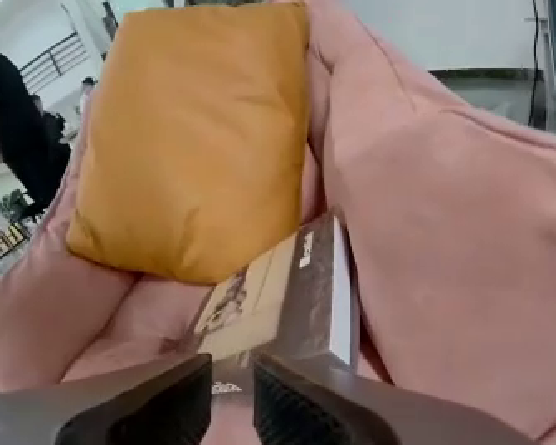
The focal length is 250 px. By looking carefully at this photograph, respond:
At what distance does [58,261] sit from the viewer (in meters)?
0.282

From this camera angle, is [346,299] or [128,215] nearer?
[346,299]

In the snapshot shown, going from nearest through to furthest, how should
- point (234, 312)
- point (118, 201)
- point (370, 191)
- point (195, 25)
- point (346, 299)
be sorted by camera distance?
point (346, 299)
point (370, 191)
point (234, 312)
point (118, 201)
point (195, 25)

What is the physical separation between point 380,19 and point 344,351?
3.205 metres

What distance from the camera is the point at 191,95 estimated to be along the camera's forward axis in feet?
1.035

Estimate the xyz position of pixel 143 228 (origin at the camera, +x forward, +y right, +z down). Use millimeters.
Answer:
(305, -179, 7)

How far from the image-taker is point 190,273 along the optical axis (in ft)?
1.111

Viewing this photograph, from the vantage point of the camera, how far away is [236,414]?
0.189 m

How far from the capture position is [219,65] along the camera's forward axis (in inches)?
12.71

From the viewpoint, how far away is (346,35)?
1.040 feet

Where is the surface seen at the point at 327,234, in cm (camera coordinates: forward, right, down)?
(22.0, 4.4, 1.1)

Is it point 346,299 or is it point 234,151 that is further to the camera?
point 234,151

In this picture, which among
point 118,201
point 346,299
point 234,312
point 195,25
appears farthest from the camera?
point 195,25

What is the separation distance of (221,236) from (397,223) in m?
0.222

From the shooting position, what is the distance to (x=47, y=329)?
21.5cm

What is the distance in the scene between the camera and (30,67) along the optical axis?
365.0 centimetres

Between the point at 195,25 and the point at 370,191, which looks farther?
the point at 195,25

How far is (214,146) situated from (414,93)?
237 mm

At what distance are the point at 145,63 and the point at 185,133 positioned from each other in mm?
146

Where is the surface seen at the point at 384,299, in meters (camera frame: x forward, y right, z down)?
(0.163, 0.073, 0.051)

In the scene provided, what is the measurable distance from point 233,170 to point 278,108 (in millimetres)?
108

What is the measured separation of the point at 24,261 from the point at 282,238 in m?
0.386

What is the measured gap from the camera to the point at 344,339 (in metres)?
0.143
